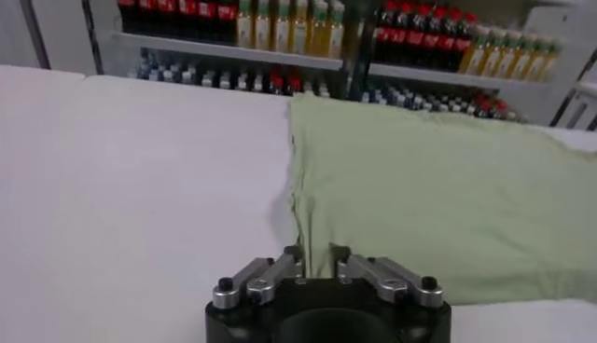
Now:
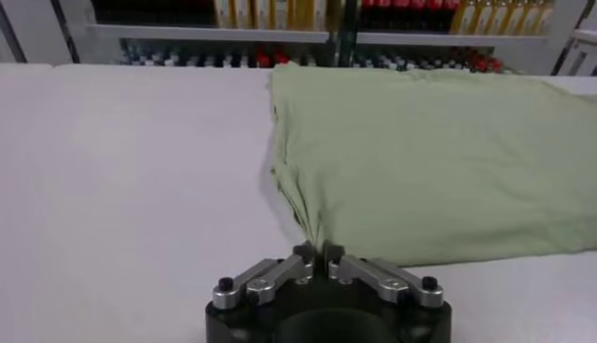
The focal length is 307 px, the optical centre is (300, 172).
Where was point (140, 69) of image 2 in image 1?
[162, 86]
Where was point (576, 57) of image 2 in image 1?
[577, 107]
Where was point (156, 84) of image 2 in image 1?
[180, 102]
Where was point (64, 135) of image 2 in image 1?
[94, 146]
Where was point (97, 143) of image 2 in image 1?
[124, 157]
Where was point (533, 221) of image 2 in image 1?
[527, 272]
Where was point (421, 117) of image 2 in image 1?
[427, 159]
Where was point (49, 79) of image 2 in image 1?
[81, 89]
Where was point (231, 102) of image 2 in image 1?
[250, 127]
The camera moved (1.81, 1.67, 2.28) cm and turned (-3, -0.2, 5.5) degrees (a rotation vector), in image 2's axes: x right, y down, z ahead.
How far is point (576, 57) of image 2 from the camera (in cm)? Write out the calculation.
Same point in image 1: (577, 107)
Lens distortion: small
With the camera's turn undone = (577, 107) rotated by (3, 0.2, -5.5) degrees = (575, 63)
Shift in y = 63 − 57 = 6 px, too small to triangulate
Depth ≈ 119.8 cm
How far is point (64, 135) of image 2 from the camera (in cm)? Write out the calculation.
Same point in image 1: (94, 146)
Lens distortion: small
With the camera's turn undone = (94, 146) rotated by (3, 0.2, -5.5) degrees = (92, 150)
Shift in x = 92 − 64 = 28 px
Pixels from centre = 92 − 300 = -208 px
Depth = (focal length × move right − pixels from centre × move ahead) / shift = (307 × 1.81 − (-208) × 2.28) / 28 = (555.67 − (-474.24)) / 28 = 1029.91 / 28 = 36.8 cm
